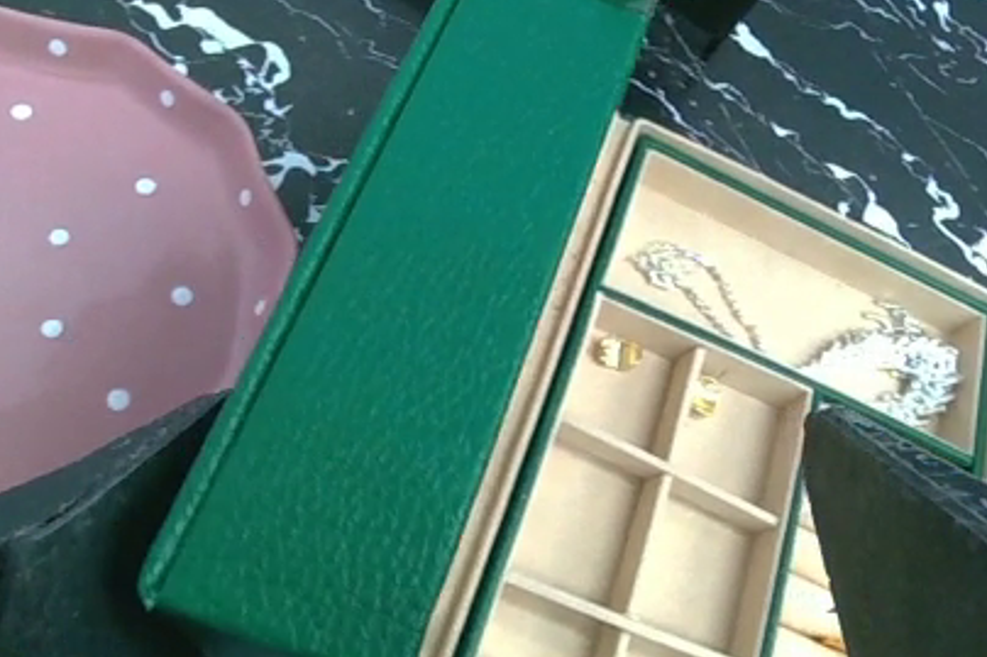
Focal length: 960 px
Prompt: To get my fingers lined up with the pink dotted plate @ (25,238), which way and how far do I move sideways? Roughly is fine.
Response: 0.17 m to the left.

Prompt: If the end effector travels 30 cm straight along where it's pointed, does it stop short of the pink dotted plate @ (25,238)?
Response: No.

